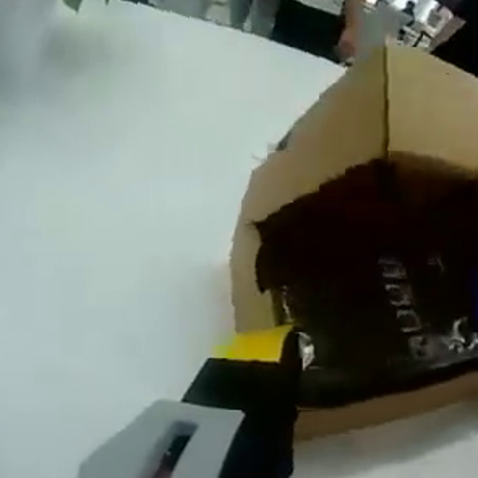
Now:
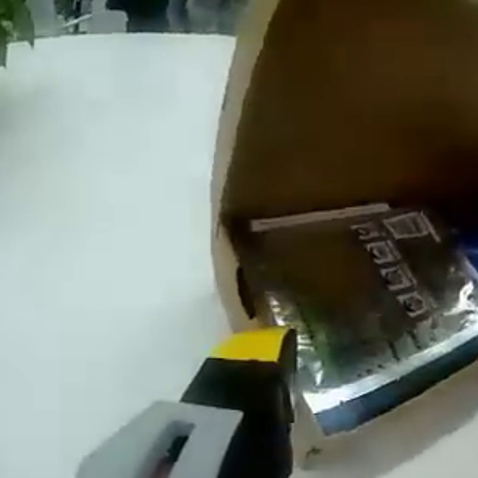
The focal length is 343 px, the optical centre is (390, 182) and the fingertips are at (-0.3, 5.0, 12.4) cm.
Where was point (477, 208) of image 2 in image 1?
out of view
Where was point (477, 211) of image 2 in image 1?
out of view
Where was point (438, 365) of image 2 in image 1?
[425, 374]
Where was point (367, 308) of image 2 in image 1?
[366, 315]
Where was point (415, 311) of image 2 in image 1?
[409, 328]
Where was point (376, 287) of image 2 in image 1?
[379, 300]
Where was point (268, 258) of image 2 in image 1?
[285, 257]
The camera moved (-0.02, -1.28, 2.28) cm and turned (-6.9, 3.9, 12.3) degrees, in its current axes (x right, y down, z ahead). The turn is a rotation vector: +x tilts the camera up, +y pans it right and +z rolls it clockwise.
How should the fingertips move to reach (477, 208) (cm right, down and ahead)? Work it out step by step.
Match in image 1: out of view, so can't triangulate
Depth by eye: about 32.5 cm
Right of the camera: about 8.4 cm
Down from the camera: about 2.5 cm
Offset = (right, down, depth) - fingertips = (8.4, 2.5, 32.5) - (-0.3, 5.0, 12.4) = (8.7, -2.5, 20.1) cm
If I closed now, would that point be between the fingertips? no
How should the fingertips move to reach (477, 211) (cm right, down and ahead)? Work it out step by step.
Match in image 1: out of view, so can't triangulate
Depth by eye: about 32.2 cm
Right of the camera: about 8.4 cm
Down from the camera: about 2.8 cm
Offset = (right, down, depth) - fingertips = (8.4, 2.8, 32.2) - (-0.3, 5.0, 12.4) = (8.7, -2.2, 19.8) cm
If I closed now, would that point be between the fingertips? no
